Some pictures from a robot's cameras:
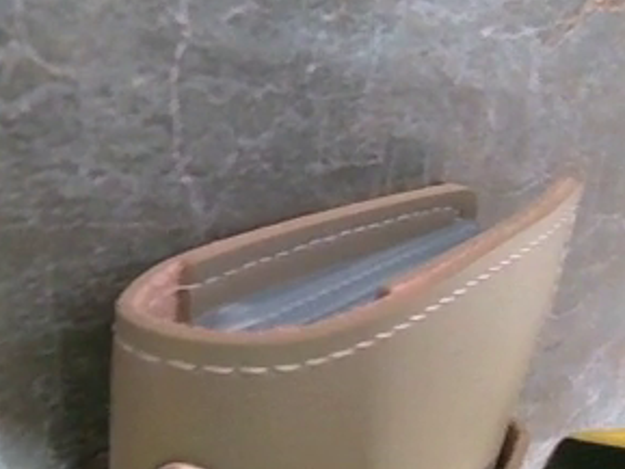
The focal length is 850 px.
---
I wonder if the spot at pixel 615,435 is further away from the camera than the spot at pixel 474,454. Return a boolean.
true
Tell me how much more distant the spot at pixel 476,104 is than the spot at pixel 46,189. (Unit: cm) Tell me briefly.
Close to 5.1 cm.
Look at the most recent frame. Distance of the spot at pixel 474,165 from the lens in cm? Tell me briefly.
Its depth is about 13.1 cm.
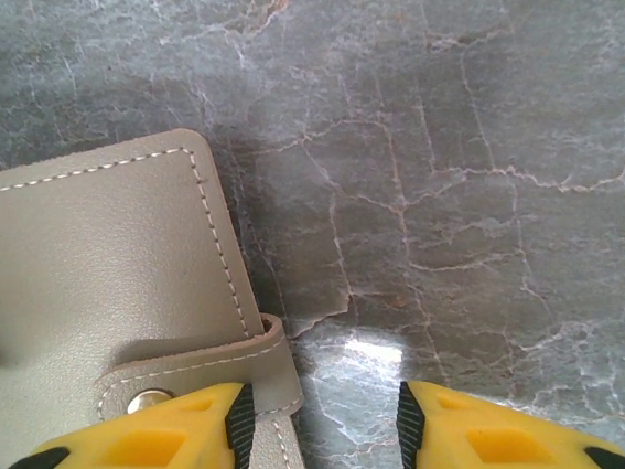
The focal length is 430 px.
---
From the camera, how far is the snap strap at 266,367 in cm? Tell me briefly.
Estimated at 8.9 cm.
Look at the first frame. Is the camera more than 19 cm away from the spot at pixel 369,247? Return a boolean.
false
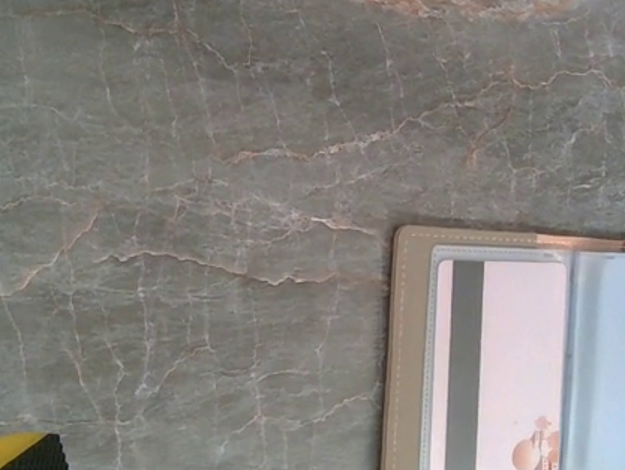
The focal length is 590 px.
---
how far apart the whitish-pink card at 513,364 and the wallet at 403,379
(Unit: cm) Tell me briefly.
Around 4.3 cm, point to point.
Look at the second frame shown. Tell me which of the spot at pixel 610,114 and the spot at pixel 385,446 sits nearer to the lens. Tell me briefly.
Closer: the spot at pixel 610,114
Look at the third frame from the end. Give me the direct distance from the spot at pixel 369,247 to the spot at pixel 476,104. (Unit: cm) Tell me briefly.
roughly 2.9 cm
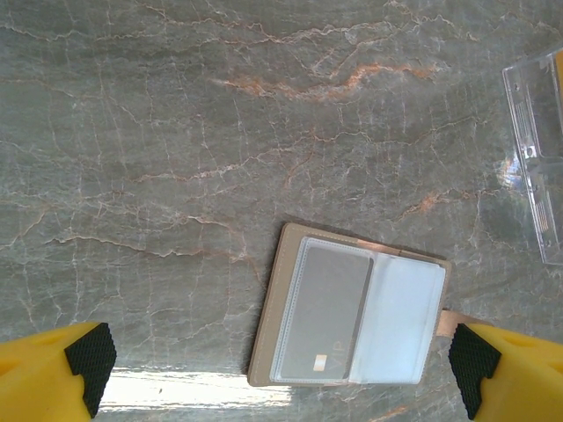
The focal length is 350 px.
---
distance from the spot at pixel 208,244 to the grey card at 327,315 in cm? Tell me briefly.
approx 9.3 cm
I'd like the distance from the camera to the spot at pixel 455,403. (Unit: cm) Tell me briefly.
It's 30.6 cm away.
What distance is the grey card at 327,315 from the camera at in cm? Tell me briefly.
23.0 cm from the camera.
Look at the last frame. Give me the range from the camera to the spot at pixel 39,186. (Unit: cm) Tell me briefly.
The spot at pixel 39,186 sits about 16.4 cm away.
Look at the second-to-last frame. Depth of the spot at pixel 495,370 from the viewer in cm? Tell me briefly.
Depth: 21.5 cm.
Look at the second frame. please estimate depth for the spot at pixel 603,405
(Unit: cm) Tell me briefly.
It's about 9.1 cm away.
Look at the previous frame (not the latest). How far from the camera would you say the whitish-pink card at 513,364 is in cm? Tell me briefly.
The camera is 21.6 cm from the whitish-pink card at 513,364.
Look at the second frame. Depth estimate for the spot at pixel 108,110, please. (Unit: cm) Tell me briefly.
I'd say 9.6 cm.
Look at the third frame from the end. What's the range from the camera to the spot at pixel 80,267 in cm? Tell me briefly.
Somewhere near 8.6 cm.
